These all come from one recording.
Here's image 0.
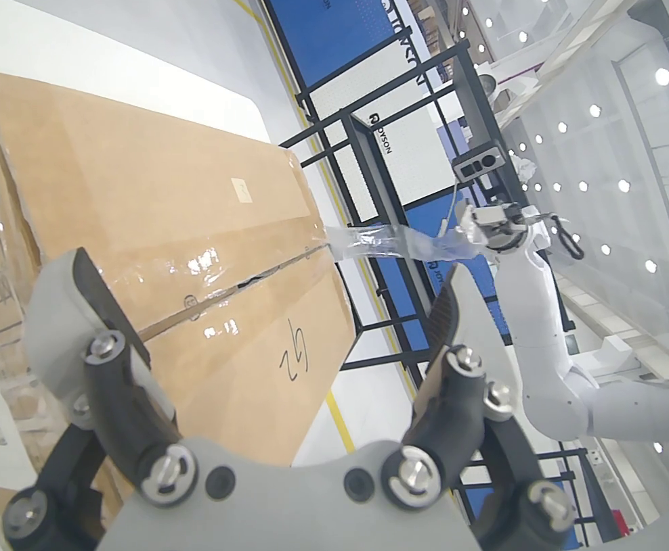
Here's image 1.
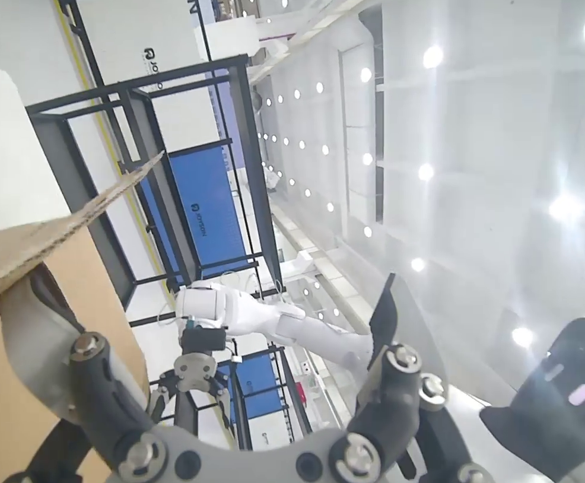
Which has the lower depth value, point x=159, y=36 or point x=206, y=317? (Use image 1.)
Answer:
point x=206, y=317
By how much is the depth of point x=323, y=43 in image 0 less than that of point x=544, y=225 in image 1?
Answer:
30.7 inches
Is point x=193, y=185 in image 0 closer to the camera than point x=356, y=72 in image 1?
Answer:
yes
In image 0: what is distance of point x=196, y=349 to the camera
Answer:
6.4 inches
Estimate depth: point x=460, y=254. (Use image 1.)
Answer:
183.4 inches
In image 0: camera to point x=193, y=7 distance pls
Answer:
71.4 inches
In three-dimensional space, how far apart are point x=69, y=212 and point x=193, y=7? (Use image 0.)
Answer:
99.4 inches
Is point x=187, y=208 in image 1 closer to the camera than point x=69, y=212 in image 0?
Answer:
no
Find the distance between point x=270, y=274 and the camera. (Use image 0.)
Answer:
9.7 inches
